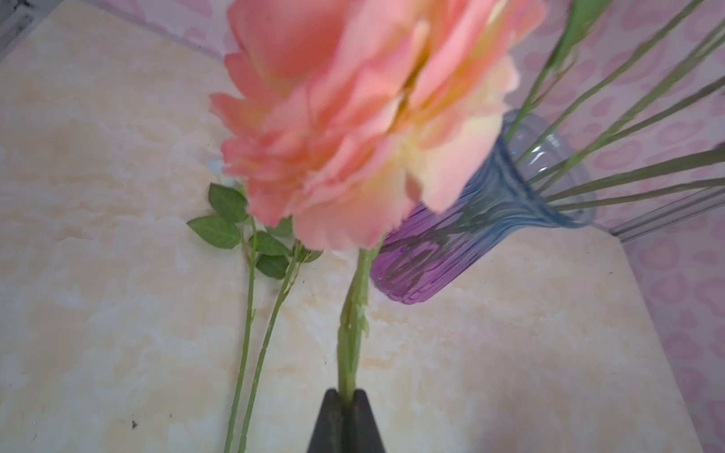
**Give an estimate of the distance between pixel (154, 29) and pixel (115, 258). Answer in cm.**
32.9 centimeters

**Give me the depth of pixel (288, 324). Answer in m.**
0.313 meters

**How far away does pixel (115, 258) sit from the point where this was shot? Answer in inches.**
10.5 inches

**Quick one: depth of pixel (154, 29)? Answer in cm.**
41.1 centimeters

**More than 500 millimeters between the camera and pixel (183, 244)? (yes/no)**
no

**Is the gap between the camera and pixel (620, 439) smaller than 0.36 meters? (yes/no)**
no

